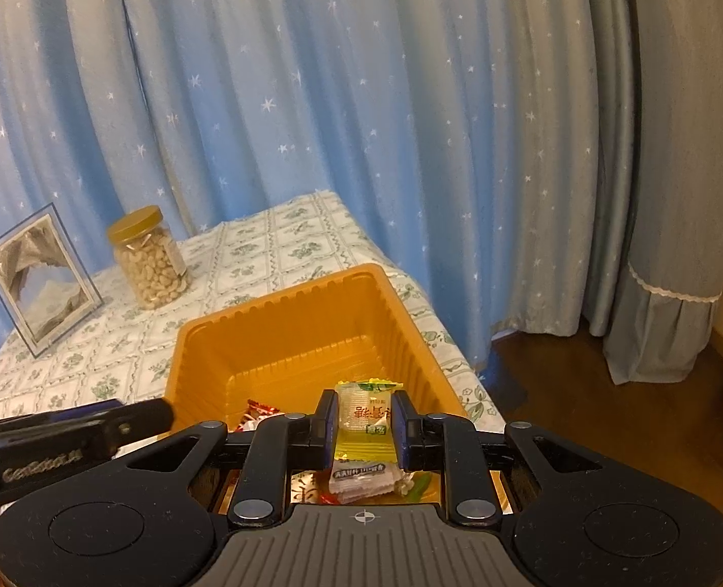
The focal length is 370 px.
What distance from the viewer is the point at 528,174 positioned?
3.350ft

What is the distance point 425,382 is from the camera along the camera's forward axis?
0.247 metres

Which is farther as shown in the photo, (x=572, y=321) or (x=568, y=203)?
(x=572, y=321)

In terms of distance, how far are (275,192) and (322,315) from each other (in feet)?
1.720

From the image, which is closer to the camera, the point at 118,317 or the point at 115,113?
the point at 118,317

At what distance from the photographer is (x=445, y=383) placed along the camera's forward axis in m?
0.235

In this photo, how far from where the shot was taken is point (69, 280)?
532 millimetres

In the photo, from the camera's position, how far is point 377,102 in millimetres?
810

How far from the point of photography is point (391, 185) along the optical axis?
36.58 inches

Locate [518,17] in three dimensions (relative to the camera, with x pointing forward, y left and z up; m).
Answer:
(0.750, -0.411, 0.738)

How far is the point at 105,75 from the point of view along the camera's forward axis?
0.540 metres

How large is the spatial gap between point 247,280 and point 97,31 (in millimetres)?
625

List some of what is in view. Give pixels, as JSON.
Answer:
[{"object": "yellow-and-clear snack packet", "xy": [363, 427]}]

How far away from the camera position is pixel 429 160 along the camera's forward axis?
882 mm

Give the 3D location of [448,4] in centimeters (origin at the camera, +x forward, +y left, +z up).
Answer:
(63.8, -18.7, 63.1)

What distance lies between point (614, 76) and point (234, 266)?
42.68 inches

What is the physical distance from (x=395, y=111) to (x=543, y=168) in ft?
1.610

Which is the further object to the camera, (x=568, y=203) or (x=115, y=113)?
(x=568, y=203)
